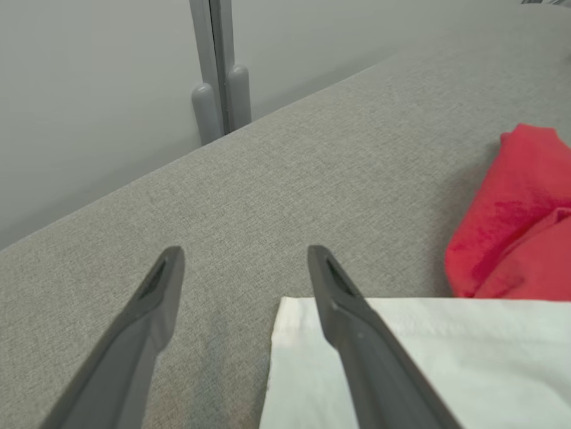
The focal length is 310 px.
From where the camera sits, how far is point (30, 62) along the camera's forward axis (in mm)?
315

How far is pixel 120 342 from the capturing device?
0.222ft

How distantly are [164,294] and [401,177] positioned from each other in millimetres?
215

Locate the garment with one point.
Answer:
[557,243]

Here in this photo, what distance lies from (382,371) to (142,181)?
0.784 ft

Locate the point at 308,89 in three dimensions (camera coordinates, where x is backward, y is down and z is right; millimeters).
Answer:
(-682, -266, 49)

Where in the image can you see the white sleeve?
(450,372)

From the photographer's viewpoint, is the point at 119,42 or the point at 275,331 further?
the point at 119,42

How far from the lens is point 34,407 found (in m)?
0.150

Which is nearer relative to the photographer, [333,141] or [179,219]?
[179,219]

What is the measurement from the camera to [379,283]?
0.200m

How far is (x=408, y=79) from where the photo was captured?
1.131 ft

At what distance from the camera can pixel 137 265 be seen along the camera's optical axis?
201mm

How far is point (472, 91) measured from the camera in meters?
0.330

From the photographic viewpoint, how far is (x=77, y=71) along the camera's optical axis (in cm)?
35.6

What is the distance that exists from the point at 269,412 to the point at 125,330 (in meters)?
0.113

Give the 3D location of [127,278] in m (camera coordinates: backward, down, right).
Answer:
(-0.196, 0.042, -0.103)

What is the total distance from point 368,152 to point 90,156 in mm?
408

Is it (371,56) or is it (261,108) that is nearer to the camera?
(261,108)
